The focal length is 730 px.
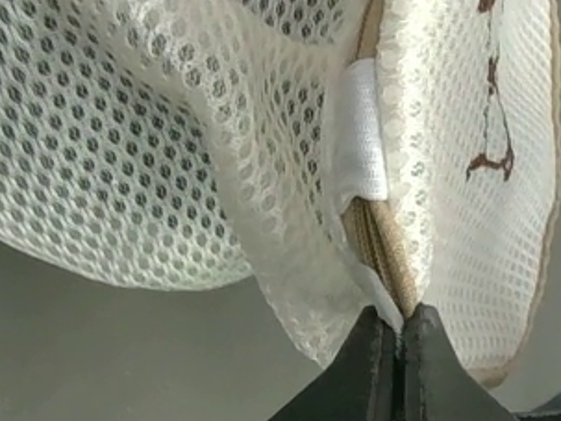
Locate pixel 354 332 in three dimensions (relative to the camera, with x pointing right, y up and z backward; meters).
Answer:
(0.013, -0.021, -0.124)

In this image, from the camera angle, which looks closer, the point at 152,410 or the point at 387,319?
the point at 387,319

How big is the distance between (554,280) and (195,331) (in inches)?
11.34

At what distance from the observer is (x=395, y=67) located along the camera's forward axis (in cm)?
13.2

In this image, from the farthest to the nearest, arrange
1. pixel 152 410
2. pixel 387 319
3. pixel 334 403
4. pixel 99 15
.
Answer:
pixel 152 410, pixel 99 15, pixel 387 319, pixel 334 403

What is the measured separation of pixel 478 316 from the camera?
0.548ft

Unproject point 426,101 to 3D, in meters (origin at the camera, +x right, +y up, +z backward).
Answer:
(0.028, 0.021, -0.138)

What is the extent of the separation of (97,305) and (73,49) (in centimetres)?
8.8

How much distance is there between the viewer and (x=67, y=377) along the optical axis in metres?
0.22

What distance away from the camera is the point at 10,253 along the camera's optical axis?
0.20 meters

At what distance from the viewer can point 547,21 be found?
188 mm

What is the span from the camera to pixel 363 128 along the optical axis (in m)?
0.13

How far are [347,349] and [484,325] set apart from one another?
0.07 m

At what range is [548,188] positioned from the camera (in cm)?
20.0

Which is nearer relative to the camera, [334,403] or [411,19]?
[334,403]

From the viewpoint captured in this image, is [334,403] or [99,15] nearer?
[334,403]

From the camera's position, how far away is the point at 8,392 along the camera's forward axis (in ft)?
0.69

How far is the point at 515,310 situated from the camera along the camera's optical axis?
0.18m

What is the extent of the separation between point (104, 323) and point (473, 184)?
123mm

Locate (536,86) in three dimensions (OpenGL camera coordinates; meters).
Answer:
(0.068, 0.033, -0.187)

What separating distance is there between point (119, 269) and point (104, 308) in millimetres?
38

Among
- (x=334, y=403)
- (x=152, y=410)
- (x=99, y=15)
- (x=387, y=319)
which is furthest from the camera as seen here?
(x=152, y=410)
